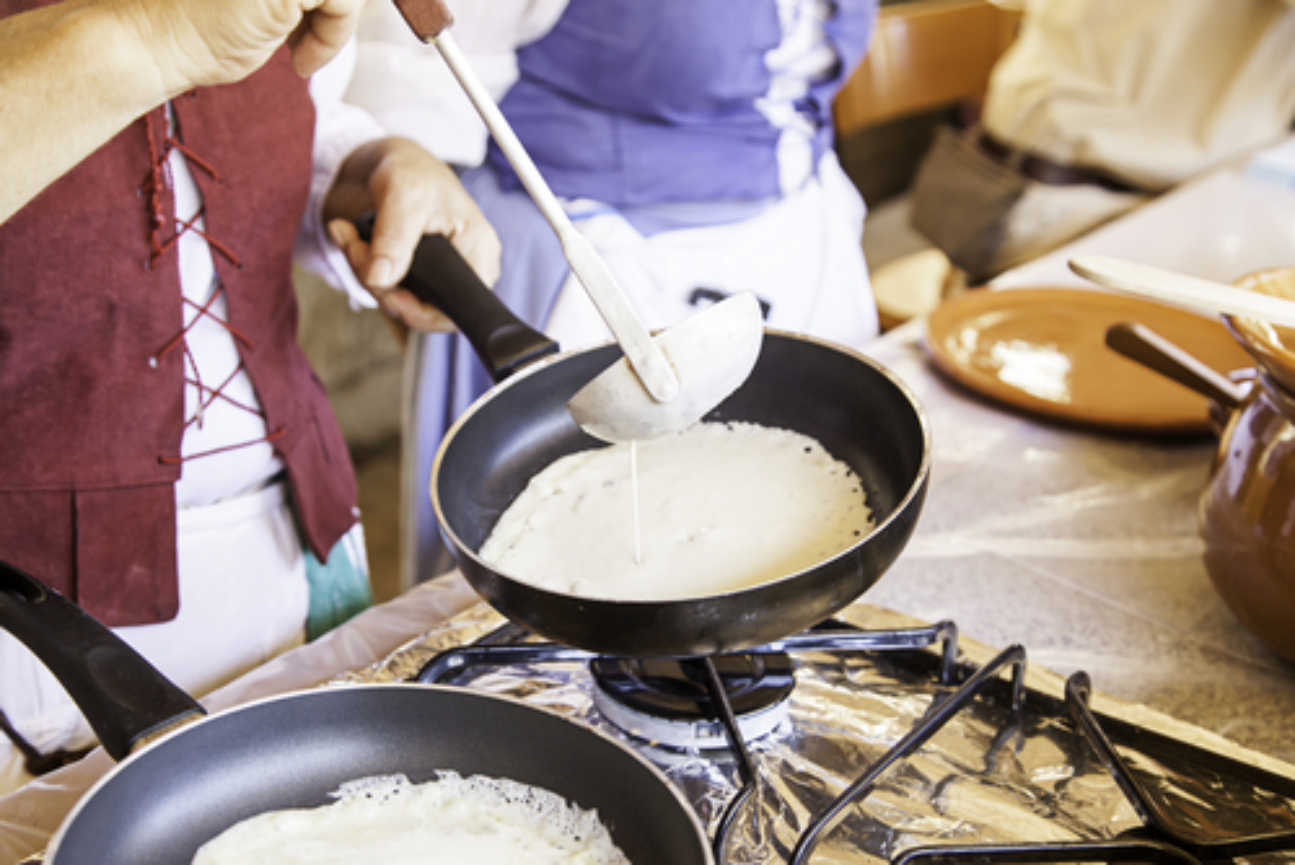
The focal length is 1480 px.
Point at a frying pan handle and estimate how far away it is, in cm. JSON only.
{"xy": [470, 304], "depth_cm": 82.0}
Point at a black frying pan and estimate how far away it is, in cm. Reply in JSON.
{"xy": [550, 433], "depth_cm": 86.4}
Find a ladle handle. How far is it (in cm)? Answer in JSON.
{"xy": [568, 236], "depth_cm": 70.2}
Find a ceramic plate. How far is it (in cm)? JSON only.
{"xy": [1076, 356], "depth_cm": 107.8}
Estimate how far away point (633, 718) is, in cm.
70.8
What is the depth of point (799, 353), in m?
0.85
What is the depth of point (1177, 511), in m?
0.92
